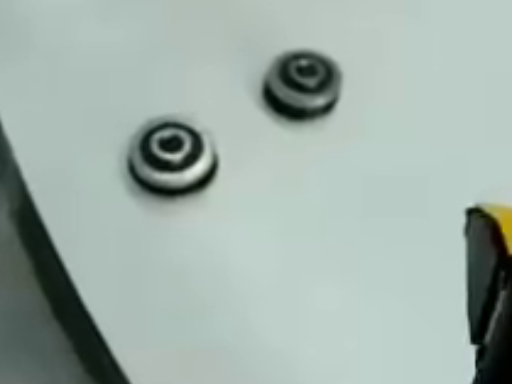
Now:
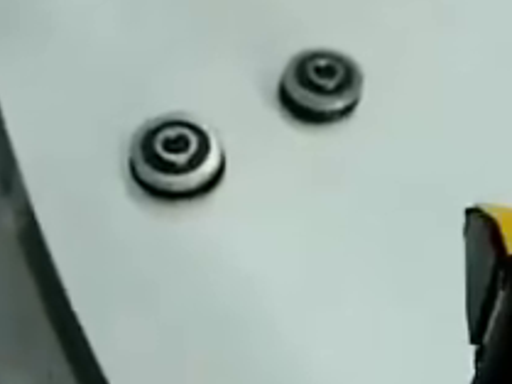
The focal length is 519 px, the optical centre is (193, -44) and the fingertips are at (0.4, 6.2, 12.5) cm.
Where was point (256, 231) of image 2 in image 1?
[247, 229]
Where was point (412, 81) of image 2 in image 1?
[391, 80]
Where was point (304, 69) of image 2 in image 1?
[287, 69]
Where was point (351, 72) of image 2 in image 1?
[331, 71]
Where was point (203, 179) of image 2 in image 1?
[197, 176]
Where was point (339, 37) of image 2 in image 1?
[319, 39]
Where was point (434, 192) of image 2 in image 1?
[416, 184]
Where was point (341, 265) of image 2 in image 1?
[331, 254]
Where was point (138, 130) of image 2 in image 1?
[136, 132]
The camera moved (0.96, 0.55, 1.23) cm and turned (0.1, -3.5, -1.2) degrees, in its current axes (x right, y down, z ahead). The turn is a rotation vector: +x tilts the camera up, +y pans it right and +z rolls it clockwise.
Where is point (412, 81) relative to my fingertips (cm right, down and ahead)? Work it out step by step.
In image 1: (391, 80)
Lens distortion: too large to triangulate
Estimated depth ~ 27.1 cm
Right of the camera ~ 12.5 cm
Down from the camera ~ 7.2 cm
From the fingertips = (right, down, depth) - fingertips = (12.5, 7.2, 27.1) - (0.4, 6.2, 12.5) = (12.1, 1.0, 14.6) cm
Between the fingers? no
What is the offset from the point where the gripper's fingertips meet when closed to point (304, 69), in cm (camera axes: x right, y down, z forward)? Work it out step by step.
In image 1: (287, 69)
Lens distortion: too large to triangulate
Estimated depth ~ 25.9 cm
Right of the camera ~ 5.7 cm
Down from the camera ~ 5.9 cm
From the fingertips = (right, down, depth) - fingertips = (5.7, 5.9, 25.9) - (0.4, 6.2, 12.5) = (5.3, -0.3, 13.4) cm
Between the fingers? no
